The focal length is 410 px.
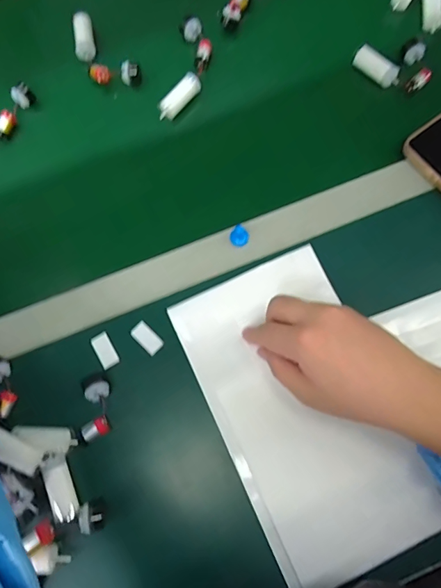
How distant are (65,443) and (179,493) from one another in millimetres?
107

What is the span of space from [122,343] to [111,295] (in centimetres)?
4.8

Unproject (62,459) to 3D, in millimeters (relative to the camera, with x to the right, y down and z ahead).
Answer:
(-135, 140, 350)

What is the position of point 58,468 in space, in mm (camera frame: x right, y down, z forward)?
(-136, 146, 345)

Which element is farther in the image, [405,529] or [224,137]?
[224,137]

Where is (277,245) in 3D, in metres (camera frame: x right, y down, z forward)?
(0.057, -0.049, 0.413)

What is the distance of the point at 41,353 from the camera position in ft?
1.266

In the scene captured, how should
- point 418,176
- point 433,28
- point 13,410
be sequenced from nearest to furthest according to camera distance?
point 13,410
point 418,176
point 433,28

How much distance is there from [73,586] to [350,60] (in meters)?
0.591

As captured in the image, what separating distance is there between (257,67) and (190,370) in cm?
37.7

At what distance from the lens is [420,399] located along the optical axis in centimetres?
28.0

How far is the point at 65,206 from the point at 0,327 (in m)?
0.240

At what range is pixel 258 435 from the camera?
0.356 m

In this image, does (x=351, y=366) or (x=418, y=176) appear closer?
(x=351, y=366)

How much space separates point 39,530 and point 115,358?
14.4 centimetres

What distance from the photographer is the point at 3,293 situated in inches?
22.07

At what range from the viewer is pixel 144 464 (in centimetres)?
36.6

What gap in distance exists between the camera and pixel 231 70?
1.698ft

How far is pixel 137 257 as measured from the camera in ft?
2.073

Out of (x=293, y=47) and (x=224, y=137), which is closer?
(x=293, y=47)

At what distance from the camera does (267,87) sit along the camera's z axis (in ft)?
1.661

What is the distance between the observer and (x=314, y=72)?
483mm

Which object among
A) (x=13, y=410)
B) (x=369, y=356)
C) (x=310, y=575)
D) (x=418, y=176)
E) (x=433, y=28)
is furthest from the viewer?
(x=433, y=28)
